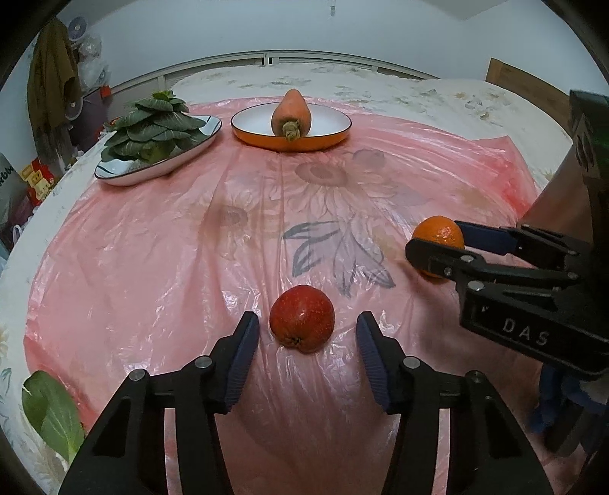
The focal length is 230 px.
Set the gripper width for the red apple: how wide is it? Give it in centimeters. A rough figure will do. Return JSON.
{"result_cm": 3}
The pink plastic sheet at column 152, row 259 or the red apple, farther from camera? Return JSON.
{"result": "pink plastic sheet"}
